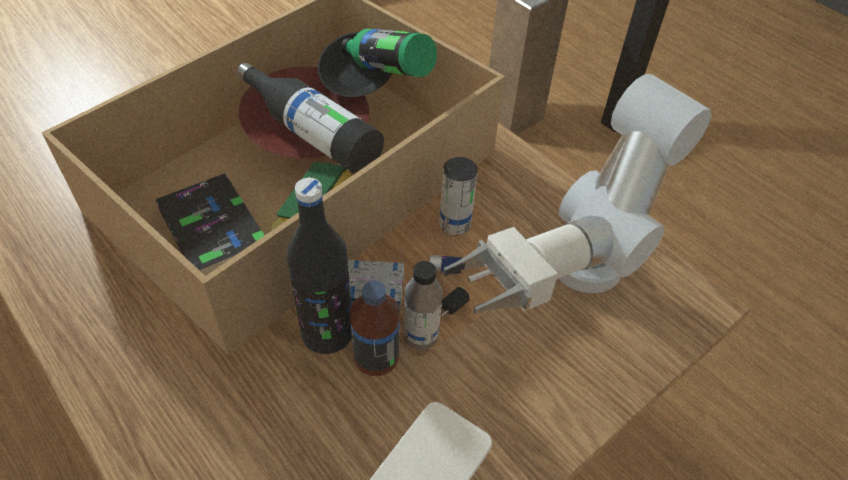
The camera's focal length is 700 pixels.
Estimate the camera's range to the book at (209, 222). 111.1 centimetres
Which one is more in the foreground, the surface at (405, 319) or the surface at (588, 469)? The surface at (405, 319)
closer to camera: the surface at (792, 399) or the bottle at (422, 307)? The bottle at (422, 307)
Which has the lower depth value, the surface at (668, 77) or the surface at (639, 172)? The surface at (639, 172)
